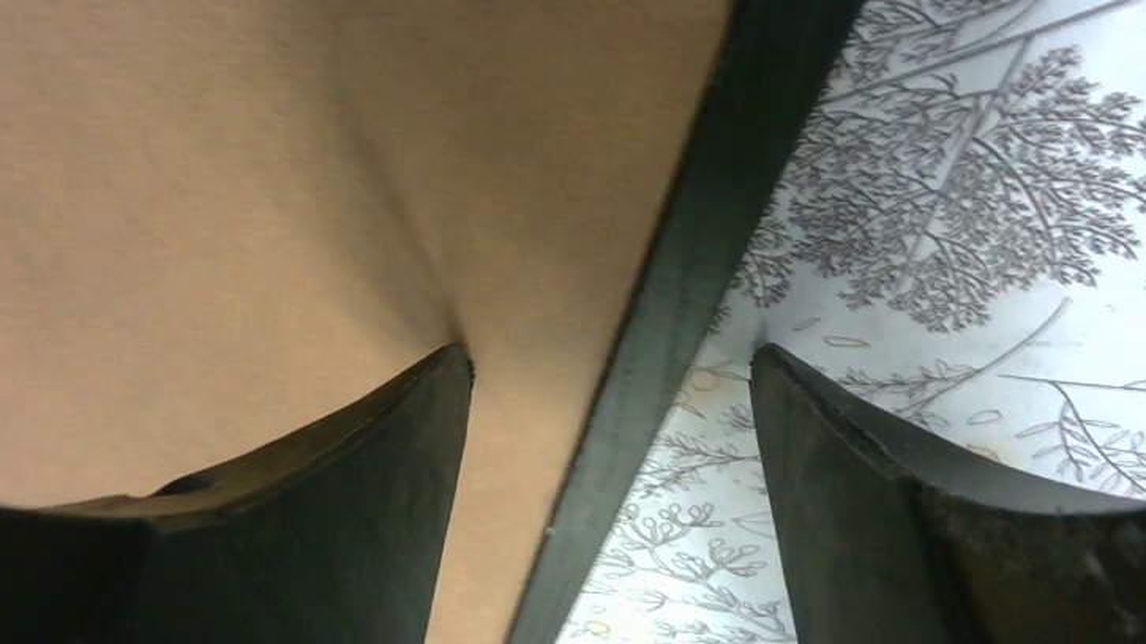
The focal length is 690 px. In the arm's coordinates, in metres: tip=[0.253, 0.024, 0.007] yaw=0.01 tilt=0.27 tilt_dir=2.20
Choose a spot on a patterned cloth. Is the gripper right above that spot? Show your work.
Patterned cloth: pixel (1007, 264)
Where the gripper would land: (611, 346)
Error right in the picture ≈ 0.075 m
Error up in the picture ≈ 0.028 m
Picture right, in the arm's axes = (cos(yaw), sin(yaw)) = (cos(0.01), sin(0.01)) = (1.000, 0.010)
Picture up, in the arm's axes = (-sin(yaw), cos(yaw)) = (-0.010, 1.000)
Move = error right * picture right + error up * picture up = 0.075 * (1.000, 0.010) + 0.028 * (-0.010, 1.000) = (0.075, 0.029) m
Goal = tip + move = (0.253, 0.024) + (0.075, 0.029) = (0.328, 0.053) m
Length of the move = sqrt(0.075^2 + 0.029^2) = 0.080 m
Lined up (within 0.02 m)? 0.080 >= 0.02, so no
